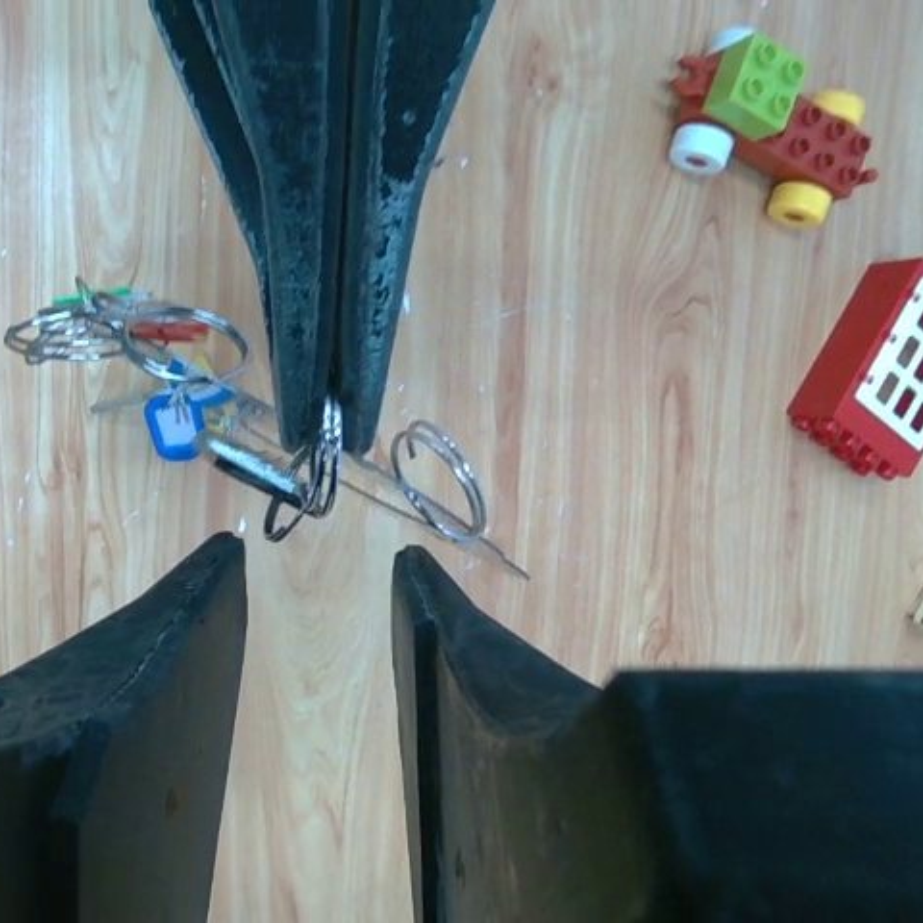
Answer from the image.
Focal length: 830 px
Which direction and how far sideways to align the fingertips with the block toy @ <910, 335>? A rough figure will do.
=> Right 29cm.
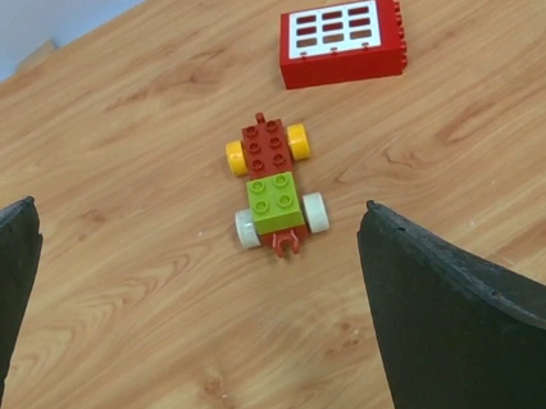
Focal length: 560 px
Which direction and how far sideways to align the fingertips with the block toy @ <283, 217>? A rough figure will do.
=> Right 5cm.
